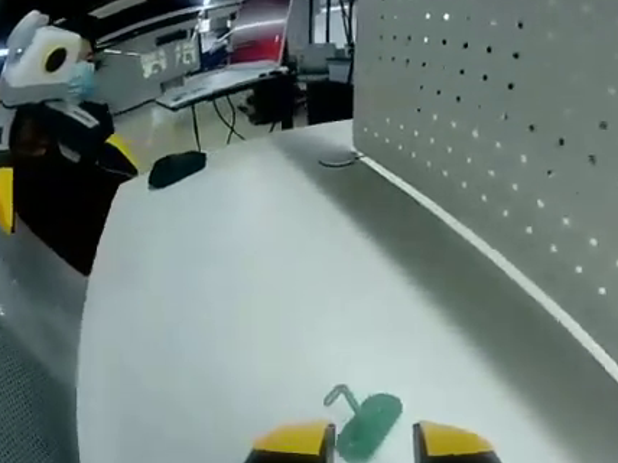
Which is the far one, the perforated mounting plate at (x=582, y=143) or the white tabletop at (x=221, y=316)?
the white tabletop

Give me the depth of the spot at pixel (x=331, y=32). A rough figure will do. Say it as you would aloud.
four hundred eighty-seven centimetres

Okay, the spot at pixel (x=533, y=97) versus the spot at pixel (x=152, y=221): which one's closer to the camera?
the spot at pixel (x=533, y=97)

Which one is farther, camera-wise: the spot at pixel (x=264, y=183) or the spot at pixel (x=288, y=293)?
the spot at pixel (x=264, y=183)

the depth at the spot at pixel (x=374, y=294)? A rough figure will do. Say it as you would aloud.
twenty-two centimetres

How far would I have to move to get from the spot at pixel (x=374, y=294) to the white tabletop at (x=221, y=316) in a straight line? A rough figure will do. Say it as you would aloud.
twelve centimetres

